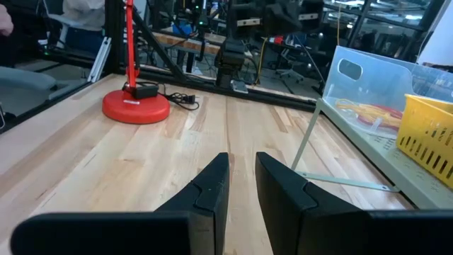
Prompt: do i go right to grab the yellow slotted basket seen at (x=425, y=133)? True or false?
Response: True

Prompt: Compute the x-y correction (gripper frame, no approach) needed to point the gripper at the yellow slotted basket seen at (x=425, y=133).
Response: Right: 19.3 centimeters, down: 3.3 centimeters

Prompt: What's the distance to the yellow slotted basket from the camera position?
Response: About 23.3 centimeters

